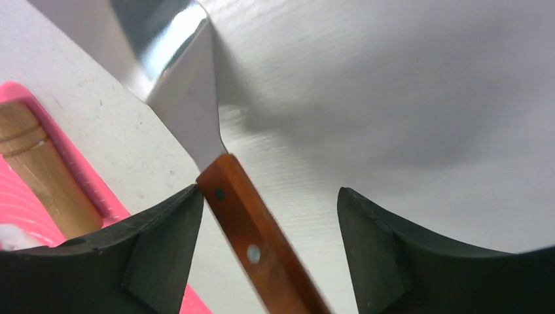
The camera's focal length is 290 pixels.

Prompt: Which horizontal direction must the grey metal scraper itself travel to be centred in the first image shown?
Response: Right.

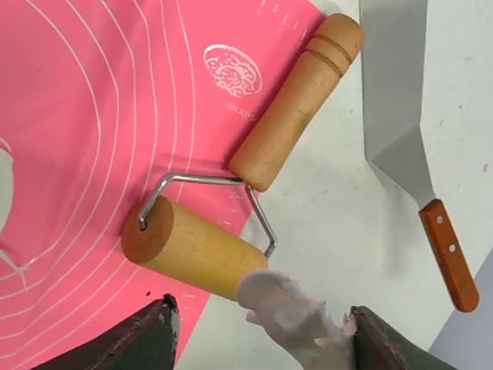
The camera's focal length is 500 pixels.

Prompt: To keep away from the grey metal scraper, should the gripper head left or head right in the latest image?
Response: Left.

